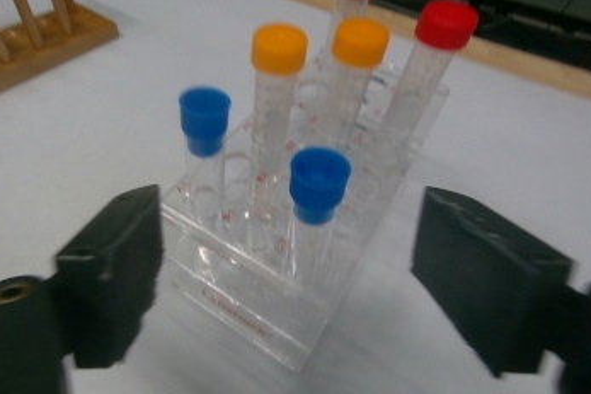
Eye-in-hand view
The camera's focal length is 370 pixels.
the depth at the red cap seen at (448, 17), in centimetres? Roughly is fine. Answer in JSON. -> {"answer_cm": 14}
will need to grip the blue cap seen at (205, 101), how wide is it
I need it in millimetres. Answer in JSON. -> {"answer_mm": 15}
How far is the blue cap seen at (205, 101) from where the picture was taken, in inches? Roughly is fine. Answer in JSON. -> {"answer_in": 5}
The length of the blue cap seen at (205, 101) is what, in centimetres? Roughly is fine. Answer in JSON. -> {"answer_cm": 2}
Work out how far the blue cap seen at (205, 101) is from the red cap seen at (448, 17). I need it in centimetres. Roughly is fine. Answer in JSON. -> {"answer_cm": 10}
